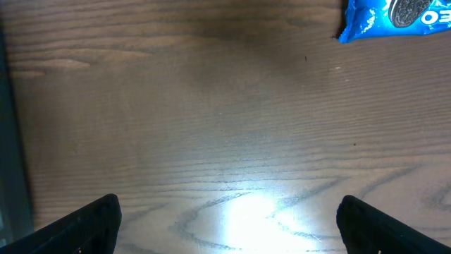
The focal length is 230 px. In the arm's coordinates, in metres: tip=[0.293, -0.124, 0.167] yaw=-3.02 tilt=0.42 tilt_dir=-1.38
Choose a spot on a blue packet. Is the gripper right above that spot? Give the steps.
Blue packet: pixel (378, 17)
Where the gripper would land: (230, 150)
Offset right in the image ≈ 0.152 m
Offset up in the image ≈ 0.146 m
Image right, in the arm's axes = (cos(yaw), sin(yaw)) = (cos(-3.02), sin(-3.02)) = (-0.993, -0.121)
Image up, in the arm's axes = (-sin(yaw), cos(yaw)) = (0.121, -0.993)
Move = offset right * image right + offset up * image up = 0.152 * (-0.993, -0.121) + 0.146 * (0.121, -0.993) = (-0.133, -0.163) m
New position = tip + move = (0.293, -0.124) + (-0.133, -0.163) = (0.160, -0.287) m
Length of the move = sqrt((-0.133)^2 + (-0.163)^2) = 0.210 m
Lined up (within 0.02 m)? 0.210 >= 0.02, so no
